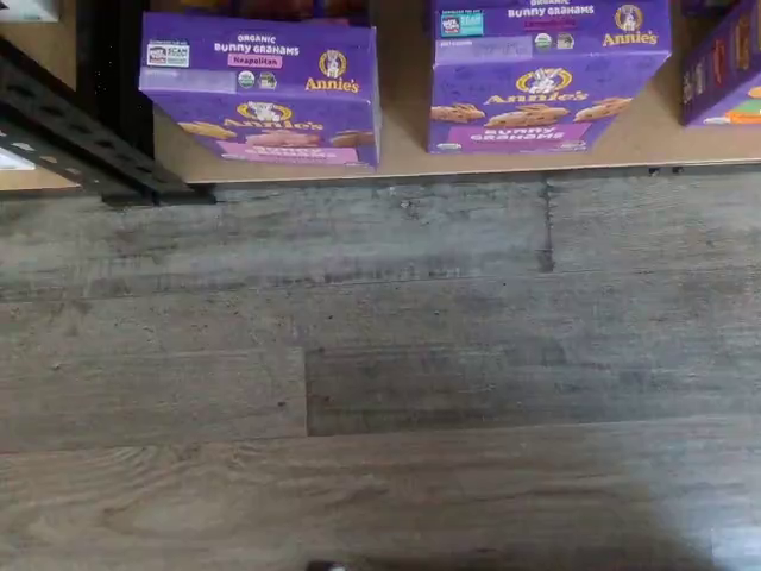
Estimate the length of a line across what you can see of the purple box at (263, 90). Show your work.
Real span ≈ 13.9 cm
Opposite edges: (141, 83), (378, 98)
Span in the image = √((378 − 141)² + (98 − 83)²) = 237 px
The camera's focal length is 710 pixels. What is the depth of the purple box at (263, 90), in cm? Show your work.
Depth = focal length × real span / span in the image = 710 × 13.9 / 237 = 41.6 cm
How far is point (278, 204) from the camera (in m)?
0.693
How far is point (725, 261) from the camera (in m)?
0.677
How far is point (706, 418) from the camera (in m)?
0.666
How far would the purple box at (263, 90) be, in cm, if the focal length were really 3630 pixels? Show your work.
Depth = focal length × real span / span in the image = 3630 × 13.9 / 237 = 212.9 cm
